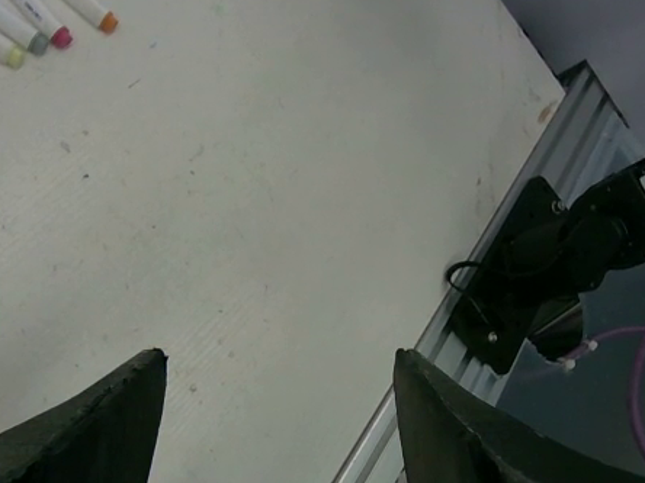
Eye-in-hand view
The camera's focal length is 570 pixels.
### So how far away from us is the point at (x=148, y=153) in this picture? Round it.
36 cm

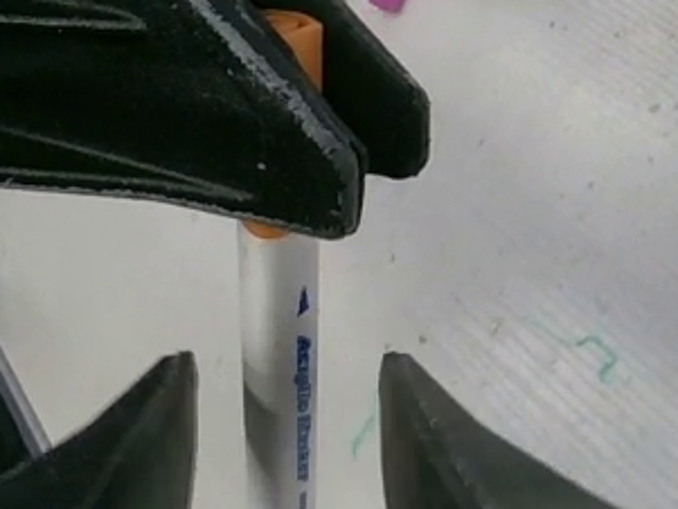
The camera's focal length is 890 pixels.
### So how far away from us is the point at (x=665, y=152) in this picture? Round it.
28 cm

